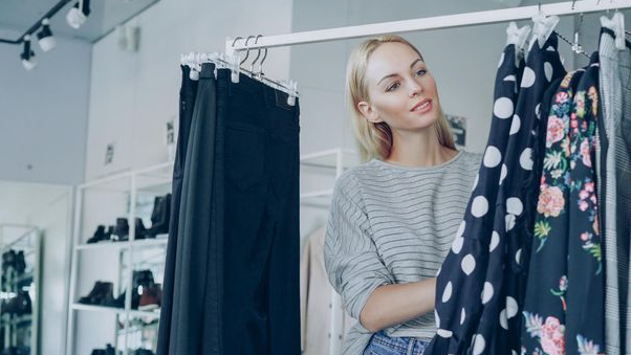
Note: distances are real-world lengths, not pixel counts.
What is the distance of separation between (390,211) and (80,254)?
642 cm

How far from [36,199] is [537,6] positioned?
24.8 ft

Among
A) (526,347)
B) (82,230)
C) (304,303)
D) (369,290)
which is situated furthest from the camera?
(82,230)

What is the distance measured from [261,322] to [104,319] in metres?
5.46

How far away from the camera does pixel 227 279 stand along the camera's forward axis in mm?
1922

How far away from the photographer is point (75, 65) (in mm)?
7906

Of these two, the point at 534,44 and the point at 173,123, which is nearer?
the point at 534,44

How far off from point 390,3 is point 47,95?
3.95 m

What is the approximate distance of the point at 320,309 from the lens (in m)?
4.23

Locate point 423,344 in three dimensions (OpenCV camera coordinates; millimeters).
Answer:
(231, 354, 1761)

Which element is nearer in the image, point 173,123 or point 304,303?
point 304,303

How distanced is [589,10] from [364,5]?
3655 mm

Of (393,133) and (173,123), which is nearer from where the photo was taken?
(393,133)

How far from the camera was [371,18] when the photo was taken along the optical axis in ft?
16.6

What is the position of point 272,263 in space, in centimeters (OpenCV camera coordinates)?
(-11, 21, 205)

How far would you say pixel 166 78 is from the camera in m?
6.44

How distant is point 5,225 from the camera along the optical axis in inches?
315

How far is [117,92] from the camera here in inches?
288

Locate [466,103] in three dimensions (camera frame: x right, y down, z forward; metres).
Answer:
(0.97, -0.48, 5.32)

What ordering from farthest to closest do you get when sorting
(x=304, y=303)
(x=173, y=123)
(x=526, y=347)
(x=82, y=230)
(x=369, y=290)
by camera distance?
(x=82, y=230) → (x=173, y=123) → (x=304, y=303) → (x=369, y=290) → (x=526, y=347)

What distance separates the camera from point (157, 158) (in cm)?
646

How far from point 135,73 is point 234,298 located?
5373 mm

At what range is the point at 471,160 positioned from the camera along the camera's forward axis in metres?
1.93
